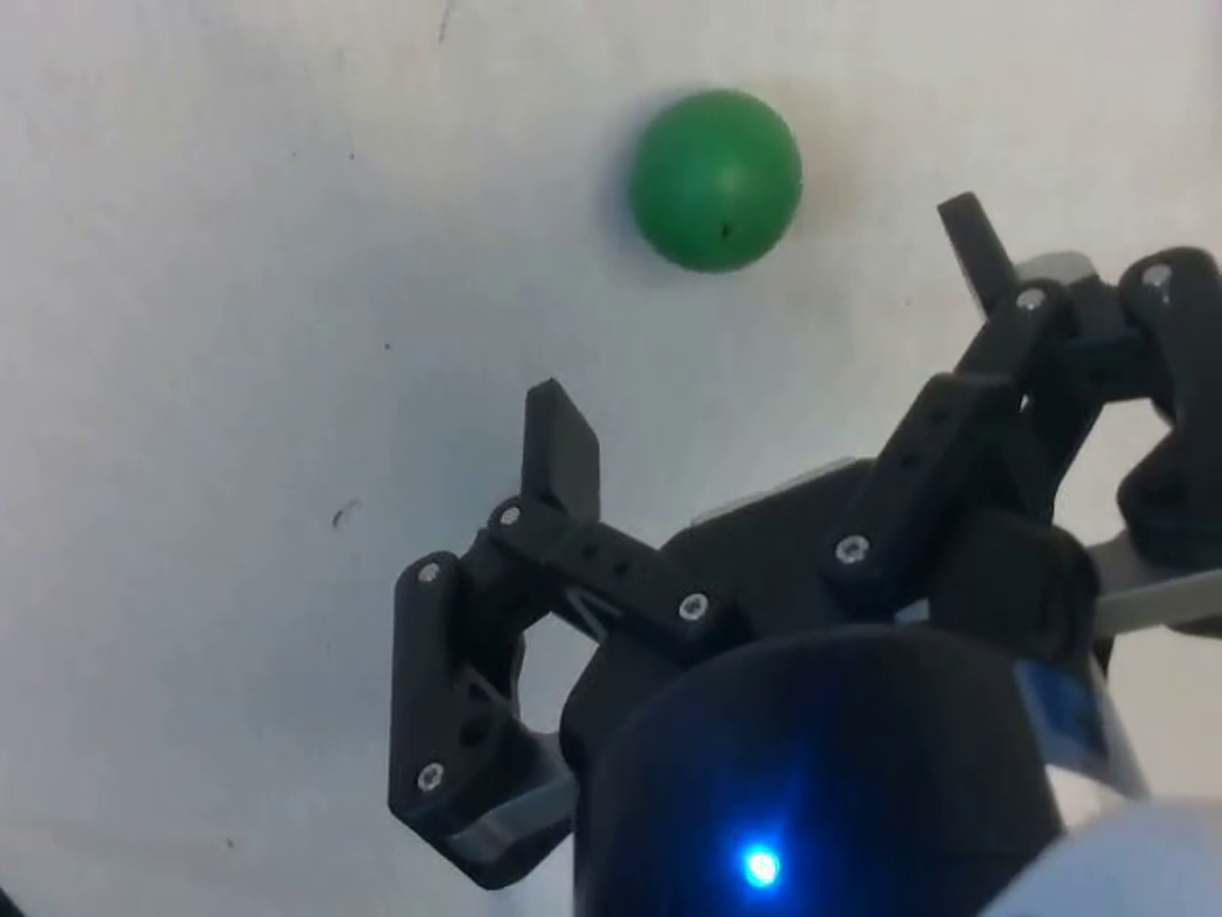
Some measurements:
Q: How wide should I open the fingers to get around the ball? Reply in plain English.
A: I'd say 0.043 m.
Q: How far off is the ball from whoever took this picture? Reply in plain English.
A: Approximately 0.278 m.
